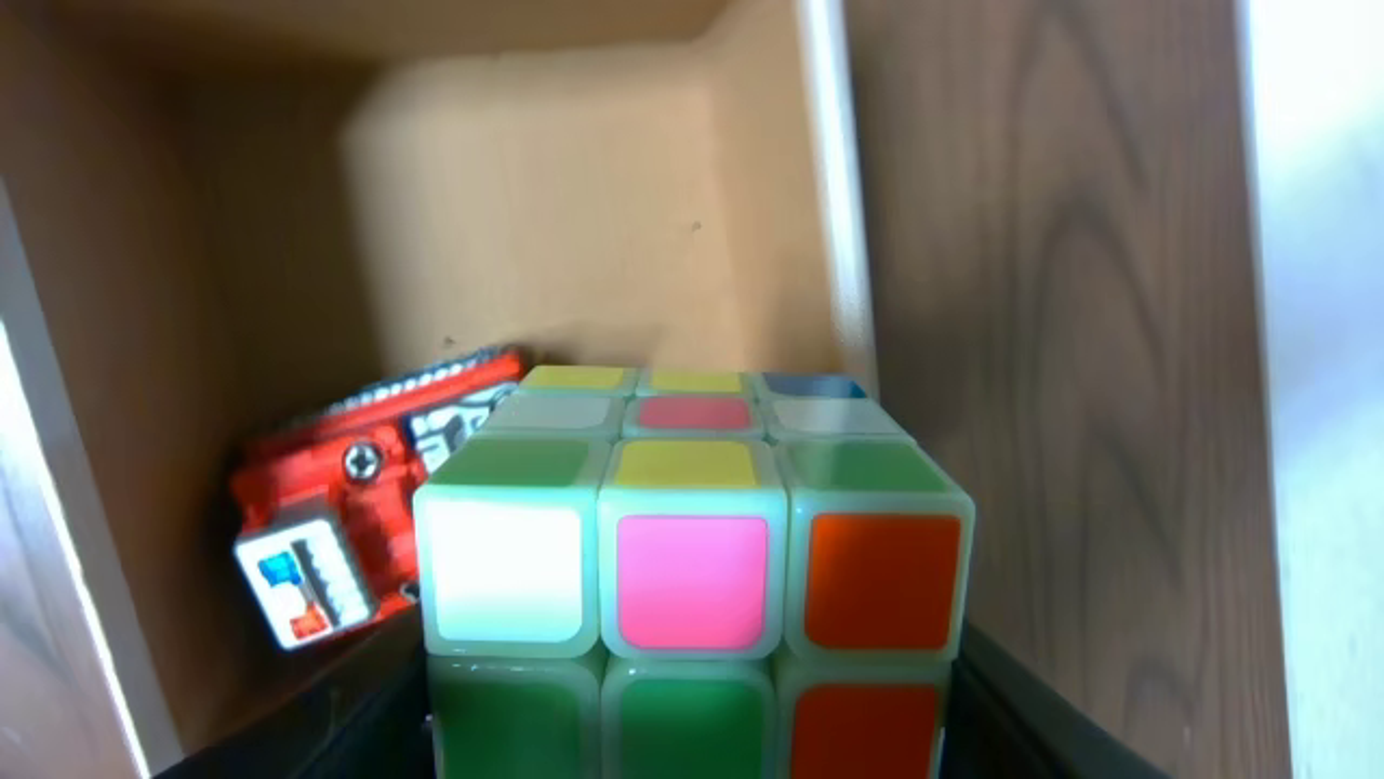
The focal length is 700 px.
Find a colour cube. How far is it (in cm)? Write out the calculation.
Location: (684, 710)
Edge pixels: (602, 718), (773, 718)
Size in pixels = 773 − 602 = 171 px
Real size ≈ 1.8 cm
Depth = focal length × real size ÷ size in pixels = 700 × 1.8 ÷ 171 = 7.4 cm
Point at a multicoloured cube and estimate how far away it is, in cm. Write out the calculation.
Location: (861, 710)
Edge pixels: (779, 716), (943, 716)
Size in pixels = 943 − 779 = 164 px
Real size ≈ 1.8 cm
Depth = focal length × real size ÷ size in pixels = 700 × 1.8 ÷ 164 = 7.7 cm
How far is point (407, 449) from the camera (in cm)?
19.4
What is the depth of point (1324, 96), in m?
0.30
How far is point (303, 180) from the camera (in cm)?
23.3
